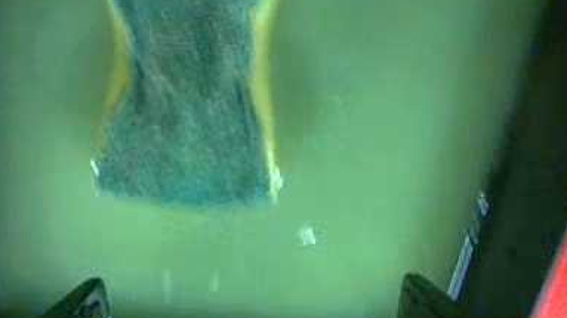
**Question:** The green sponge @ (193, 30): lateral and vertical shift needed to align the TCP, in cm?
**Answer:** Left 1.7 centimetres, up 4.0 centimetres.

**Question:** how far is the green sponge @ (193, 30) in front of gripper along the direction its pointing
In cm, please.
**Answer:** Approximately 5.8 centimetres.

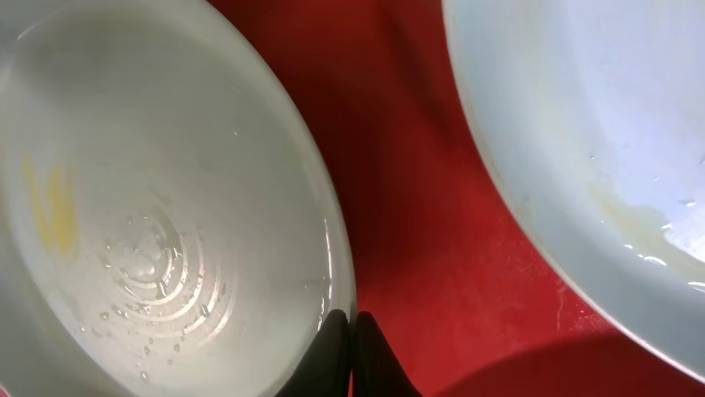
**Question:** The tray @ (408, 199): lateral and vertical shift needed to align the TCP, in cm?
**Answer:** Right 1.6 centimetres, up 2.9 centimetres.

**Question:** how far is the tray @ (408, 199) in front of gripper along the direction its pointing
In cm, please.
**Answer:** Approximately 1.9 centimetres.

